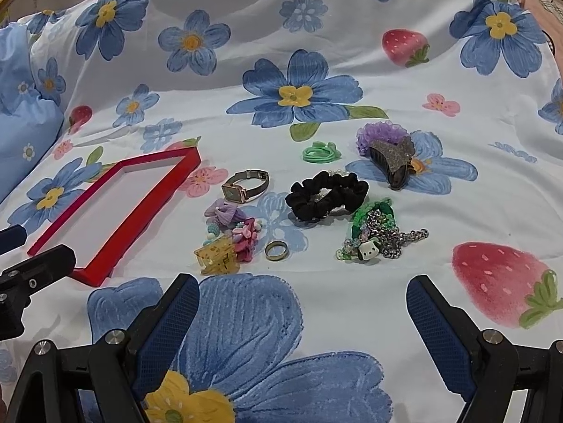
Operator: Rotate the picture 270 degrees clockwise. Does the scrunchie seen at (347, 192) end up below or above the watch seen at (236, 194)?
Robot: above
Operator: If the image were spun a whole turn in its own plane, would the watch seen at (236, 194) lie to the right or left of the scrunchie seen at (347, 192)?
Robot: left
